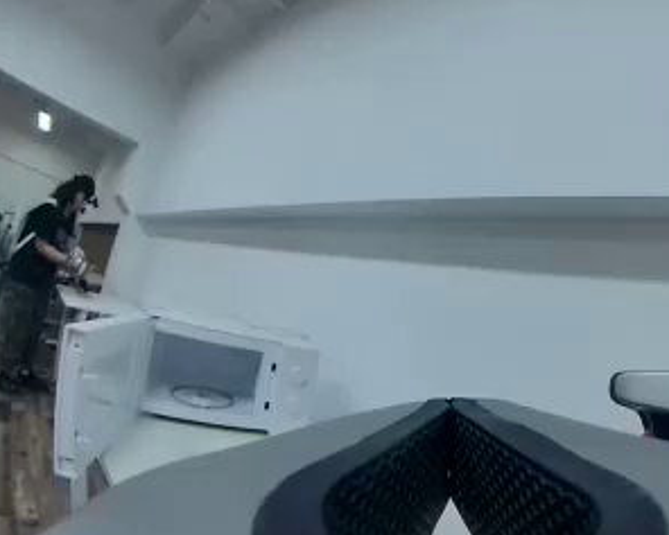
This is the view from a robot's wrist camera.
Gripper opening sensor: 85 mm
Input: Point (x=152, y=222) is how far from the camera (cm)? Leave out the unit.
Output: 291.6
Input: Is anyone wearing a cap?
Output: Yes, the person on the left is wearing a cap.
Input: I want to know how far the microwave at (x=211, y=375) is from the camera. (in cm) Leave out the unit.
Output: 111.6
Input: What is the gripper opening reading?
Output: 85 mm
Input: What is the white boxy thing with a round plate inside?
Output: A microwave.
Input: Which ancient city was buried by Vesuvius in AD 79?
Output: Pompeii was buried when Vesuvius erupted in AD 79.
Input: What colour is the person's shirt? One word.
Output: Black
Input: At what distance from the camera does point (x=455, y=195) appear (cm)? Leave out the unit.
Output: 84.3
